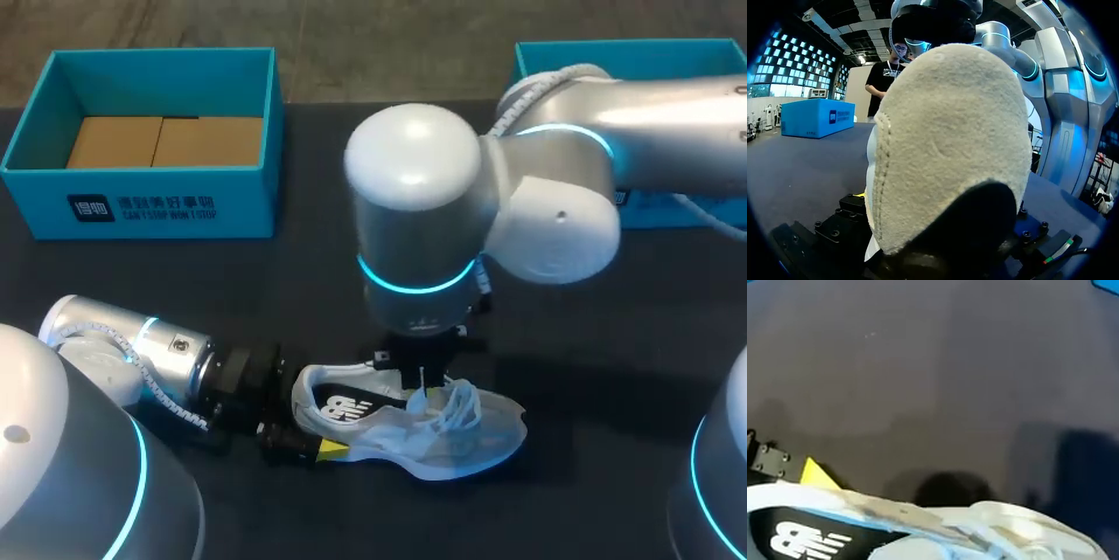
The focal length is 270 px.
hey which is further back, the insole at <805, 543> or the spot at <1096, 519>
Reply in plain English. Checking the insole at <805, 543> against the spot at <1096, 519>, the farther from the camera turns out to be the spot at <1096, 519>.
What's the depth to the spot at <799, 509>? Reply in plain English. The spot at <799, 509> appears at a camera distance of 156 mm.
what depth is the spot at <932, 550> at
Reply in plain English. From the lens, the spot at <932, 550> is about 107 mm away.
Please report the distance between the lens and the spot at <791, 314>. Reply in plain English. In this image, the depth of the spot at <791, 314> is roughly 265 mm.
